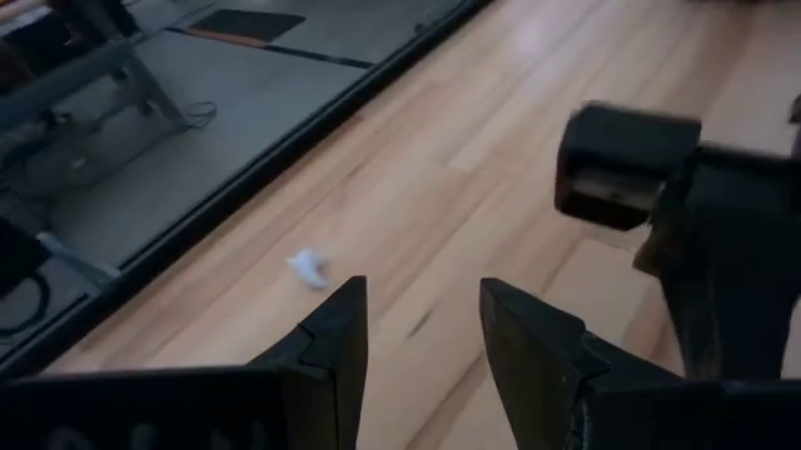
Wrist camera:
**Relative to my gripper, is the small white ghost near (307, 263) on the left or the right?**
left

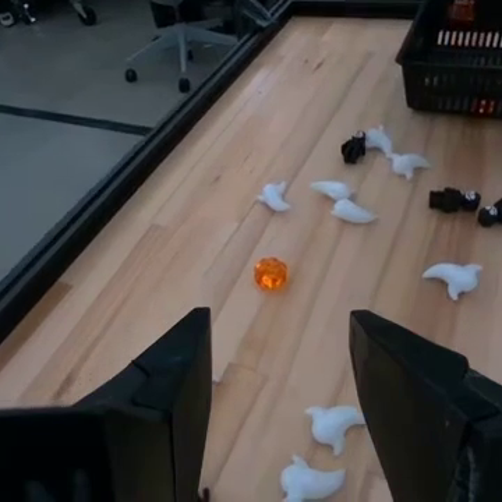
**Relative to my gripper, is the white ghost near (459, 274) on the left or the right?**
right

